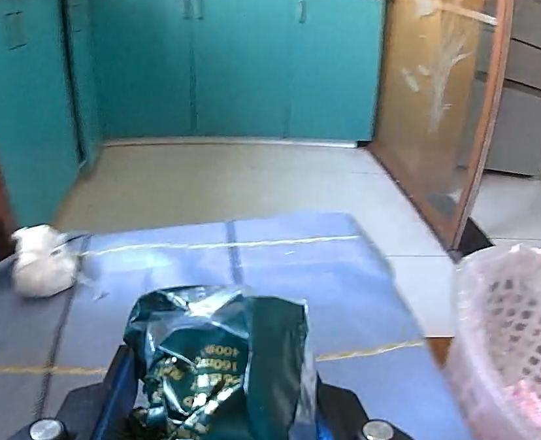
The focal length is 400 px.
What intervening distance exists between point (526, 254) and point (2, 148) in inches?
41.33

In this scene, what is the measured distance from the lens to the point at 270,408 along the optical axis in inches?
3.34

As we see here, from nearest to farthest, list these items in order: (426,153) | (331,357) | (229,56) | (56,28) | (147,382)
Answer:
1. (147,382)
2. (331,357)
3. (56,28)
4. (426,153)
5. (229,56)

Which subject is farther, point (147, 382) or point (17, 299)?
point (17, 299)

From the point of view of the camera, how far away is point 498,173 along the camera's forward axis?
1946mm

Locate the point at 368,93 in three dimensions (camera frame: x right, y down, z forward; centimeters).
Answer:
(47.7, -60.0, 180.5)

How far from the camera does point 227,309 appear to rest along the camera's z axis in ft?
0.34

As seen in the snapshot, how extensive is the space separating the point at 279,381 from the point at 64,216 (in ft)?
4.45

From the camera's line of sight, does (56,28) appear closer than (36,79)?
No

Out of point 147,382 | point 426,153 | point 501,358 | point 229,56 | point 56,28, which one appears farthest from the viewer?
point 229,56

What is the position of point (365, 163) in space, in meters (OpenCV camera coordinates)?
(0.441, -0.261, 1.811)

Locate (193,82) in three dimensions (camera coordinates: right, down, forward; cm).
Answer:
(-32.5, -61.1, 168.1)

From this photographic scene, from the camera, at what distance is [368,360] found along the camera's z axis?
301 mm

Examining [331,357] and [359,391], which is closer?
[359,391]

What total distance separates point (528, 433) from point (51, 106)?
135.4 centimetres

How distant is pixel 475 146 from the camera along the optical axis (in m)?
1.09

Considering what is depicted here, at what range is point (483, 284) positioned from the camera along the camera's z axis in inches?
12.55

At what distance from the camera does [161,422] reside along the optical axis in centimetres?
8.2

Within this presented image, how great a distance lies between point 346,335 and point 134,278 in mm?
206

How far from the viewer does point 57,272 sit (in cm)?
33.9

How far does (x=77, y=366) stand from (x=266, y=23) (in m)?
1.63

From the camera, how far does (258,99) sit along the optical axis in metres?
1.76

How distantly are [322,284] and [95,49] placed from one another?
1615mm
